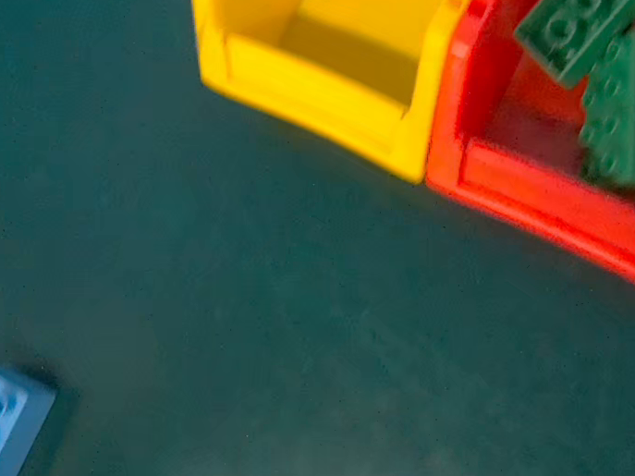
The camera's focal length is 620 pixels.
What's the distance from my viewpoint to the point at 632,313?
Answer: Roughly 25.8 centimeters.
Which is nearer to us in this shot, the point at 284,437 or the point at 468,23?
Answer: The point at 468,23.
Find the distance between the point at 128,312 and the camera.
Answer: Roughly 33.8 centimeters.
